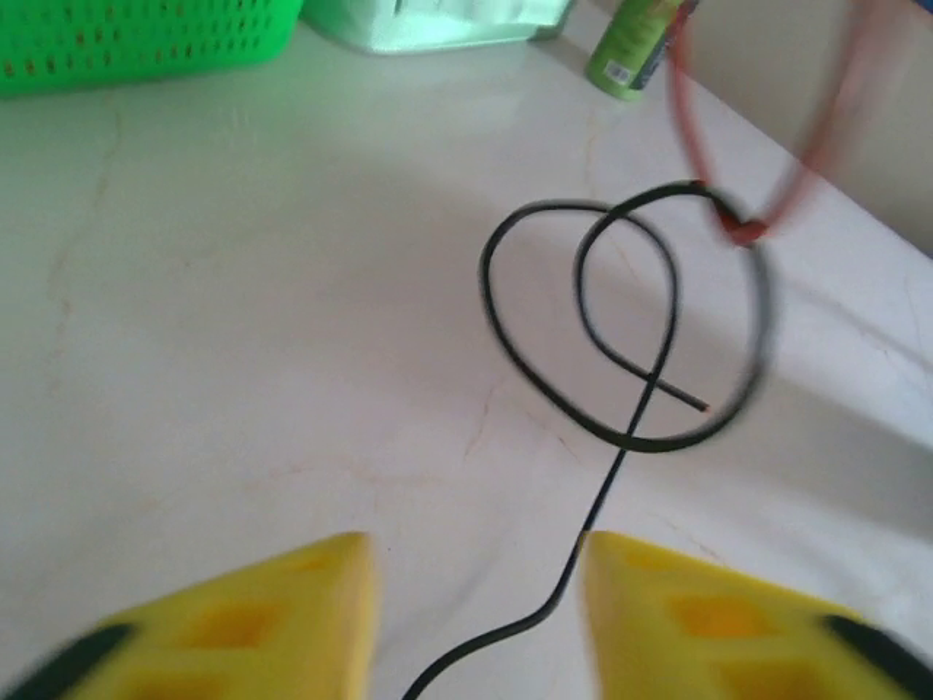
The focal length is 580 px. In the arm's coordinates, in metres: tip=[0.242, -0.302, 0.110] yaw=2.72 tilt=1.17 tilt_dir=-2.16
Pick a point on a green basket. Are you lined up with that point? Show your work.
Green basket: pixel (60, 44)
Spot straight below the gripper: (354, 670)
Gap right in the picture ≈ -0.148 m
Gap up in the picture ≈ 0.198 m
Picture right, in the arm's axes = (cos(yaw), sin(yaw)) = (cos(2.72), sin(2.72)) = (-0.912, 0.409)
Picture up, in the arm's axes = (-sin(yaw), cos(yaw)) = (-0.409, -0.912)
Move = gap right × picture right + gap up × picture up = -0.148 × (-0.912, 0.409) + 0.198 × (-0.409, -0.912) = (0.054, -0.241) m
Target = tip + move = (0.242, -0.302) + (0.054, -0.241) = (0.296, -0.543) m
Length of the move = √(0.054² + (-0.241)²) = 0.247 m
Lined up (within 0.02 m)? 0.247 ≥ 0.02, so no
